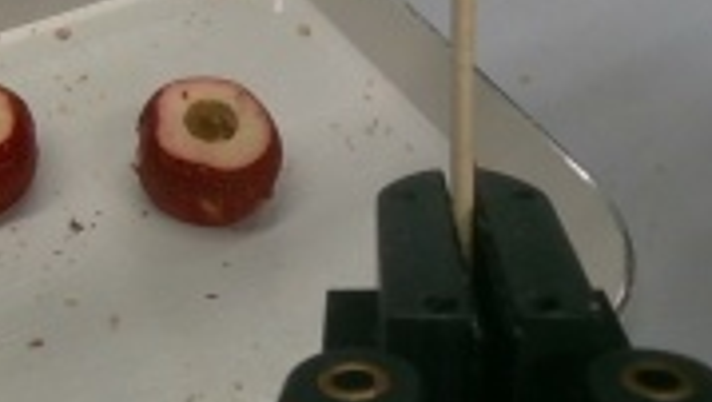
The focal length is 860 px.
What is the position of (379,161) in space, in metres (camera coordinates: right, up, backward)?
(0.006, 0.010, -0.206)

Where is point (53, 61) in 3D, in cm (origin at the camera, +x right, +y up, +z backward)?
(-7.1, 3.3, -20.2)

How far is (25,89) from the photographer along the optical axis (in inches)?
7.68

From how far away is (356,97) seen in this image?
21.7 centimetres

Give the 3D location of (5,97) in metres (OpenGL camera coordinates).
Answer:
(-0.069, 0.020, -0.170)

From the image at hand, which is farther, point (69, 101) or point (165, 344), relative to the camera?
point (69, 101)

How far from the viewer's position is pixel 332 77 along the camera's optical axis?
0.22m

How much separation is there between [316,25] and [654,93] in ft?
0.33

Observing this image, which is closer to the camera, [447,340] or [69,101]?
[447,340]

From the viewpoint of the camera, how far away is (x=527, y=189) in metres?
0.09

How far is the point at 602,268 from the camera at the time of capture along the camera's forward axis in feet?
0.62

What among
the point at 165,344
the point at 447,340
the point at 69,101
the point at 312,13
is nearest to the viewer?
the point at 447,340

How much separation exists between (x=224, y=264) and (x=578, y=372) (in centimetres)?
11.6

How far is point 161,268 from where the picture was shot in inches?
6.87

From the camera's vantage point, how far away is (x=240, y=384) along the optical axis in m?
0.16

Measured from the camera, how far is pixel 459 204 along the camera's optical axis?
0.305 feet

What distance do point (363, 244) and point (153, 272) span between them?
46mm

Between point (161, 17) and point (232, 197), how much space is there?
0.07 metres

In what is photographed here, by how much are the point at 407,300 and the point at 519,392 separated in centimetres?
1.3

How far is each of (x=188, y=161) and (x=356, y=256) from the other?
43 mm

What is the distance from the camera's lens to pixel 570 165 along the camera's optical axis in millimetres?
196

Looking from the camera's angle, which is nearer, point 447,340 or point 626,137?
point 447,340

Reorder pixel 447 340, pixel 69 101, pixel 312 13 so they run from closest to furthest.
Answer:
pixel 447 340, pixel 69 101, pixel 312 13
